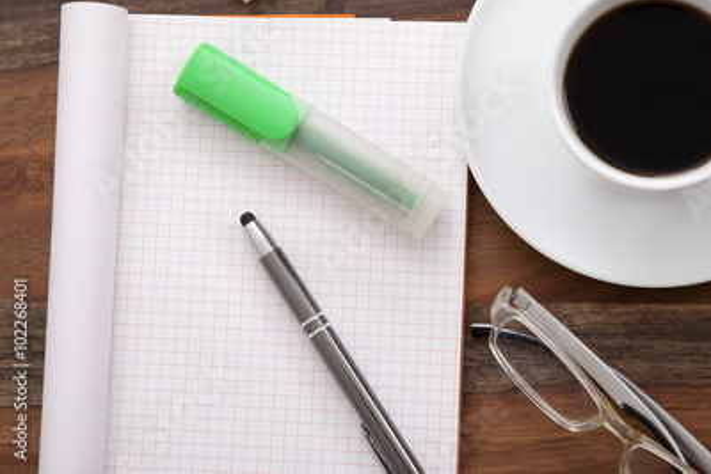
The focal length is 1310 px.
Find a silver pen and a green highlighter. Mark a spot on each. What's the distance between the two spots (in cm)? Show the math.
Silver pen: pixel (333, 354), depth ≈ 49.6 cm
Green highlighter: pixel (308, 139), depth ≈ 50.1 cm
Offset in the image plane ≈ 8.3 cm
Depth offset = 50.1 - 49.6 = 0.5 cm
Distance = √(offset in the image plane² + depth offset²) = √(8.3² + 0.5²) = 8.3 cm
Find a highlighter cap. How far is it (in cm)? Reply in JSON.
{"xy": [237, 94], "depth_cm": 49.9}
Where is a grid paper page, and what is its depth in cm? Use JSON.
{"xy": [351, 261], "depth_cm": 50.8}
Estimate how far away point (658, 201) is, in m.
0.47
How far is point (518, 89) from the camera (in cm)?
48.0
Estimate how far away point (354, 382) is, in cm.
49.7
